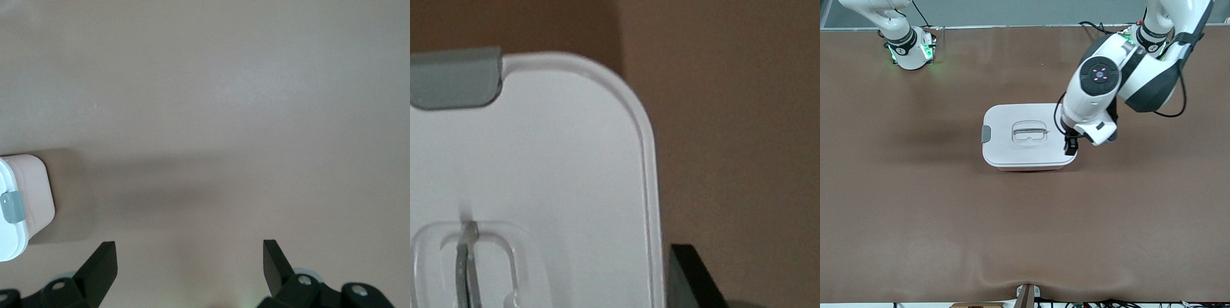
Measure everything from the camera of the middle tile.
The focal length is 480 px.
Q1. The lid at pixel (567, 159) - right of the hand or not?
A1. Yep

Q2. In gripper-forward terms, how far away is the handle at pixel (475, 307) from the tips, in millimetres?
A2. 144 millimetres

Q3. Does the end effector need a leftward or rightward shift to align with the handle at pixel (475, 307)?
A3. Left

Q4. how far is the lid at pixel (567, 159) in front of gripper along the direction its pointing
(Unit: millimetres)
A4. 123 millimetres

